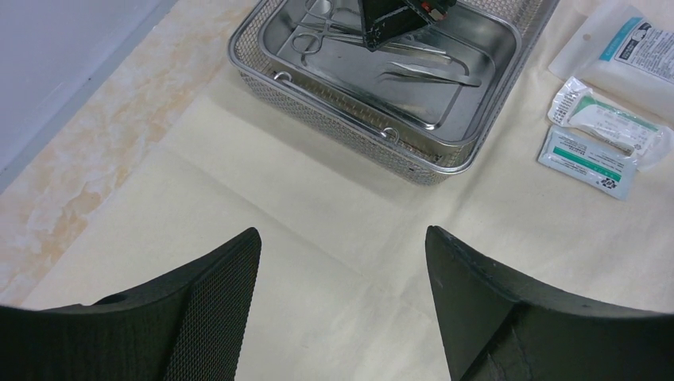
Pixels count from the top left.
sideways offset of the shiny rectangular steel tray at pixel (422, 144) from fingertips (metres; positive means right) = 0.071
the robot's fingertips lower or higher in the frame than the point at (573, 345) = higher
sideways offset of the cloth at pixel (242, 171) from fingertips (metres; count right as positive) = -0.105
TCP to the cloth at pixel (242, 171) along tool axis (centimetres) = 16.4
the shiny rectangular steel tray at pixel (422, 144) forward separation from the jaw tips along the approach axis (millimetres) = 149
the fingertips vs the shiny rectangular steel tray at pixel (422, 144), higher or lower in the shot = lower
